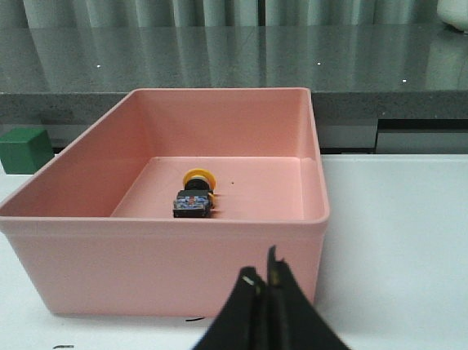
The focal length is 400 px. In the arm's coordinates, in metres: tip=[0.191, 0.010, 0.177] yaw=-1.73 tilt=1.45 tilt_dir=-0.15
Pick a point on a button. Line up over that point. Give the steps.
Button: at (193, 195)
Going straight down, the gripper lands: below the image
Error right in the image ≈ -0.081 m
Error up in the image ≈ 0.291 m
Image right, in the arm's axes = (cos(yaw), sin(yaw)) = (cos(-1.73), sin(-1.73)) = (-0.159, -0.987)
Image up, in the arm's axes = (-sin(yaw), cos(yaw)) = (0.987, -0.159)
Move = error right * image right + error up * image up = -0.081 * (-0.159, -0.987) + 0.291 * (0.987, -0.159) = (0.300, 0.034) m
Goal = tip + move = (0.191, 0.010) + (0.300, 0.034) = (0.491, 0.044) m
Distance to move = sqrt(0.300^2 + 0.034^2) = 0.302 m
Already lined up (within 0.02 m)? 0.302 >= 0.02, so no
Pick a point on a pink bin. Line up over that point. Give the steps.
Pink bin: at (98, 245)
Going straight down, the gripper lands: below the image
Error right in the image ≈ -0.122 m
Error up in the image ≈ 0.146 m
Image right, in the arm's axes = (cos(yaw), sin(yaw)) = (cos(-1.73), sin(-1.73)) = (-0.159, -0.987)
Image up, in the arm's axes = (-sin(yaw), cos(yaw)) = (0.987, -0.159)
Move = error right * image right + error up * image up = -0.122 * (-0.159, -0.987) + 0.146 * (0.987, -0.159) = (0.163, 0.097) m
Goal = tip + move = (0.191, 0.010) + (0.163, 0.097) = (0.354, 0.107) m
Distance to move = sqrt(0.163^2 + 0.097^2) = 0.190 m
Already lined up (within 0.02 m)? 0.190 >= 0.02, so no
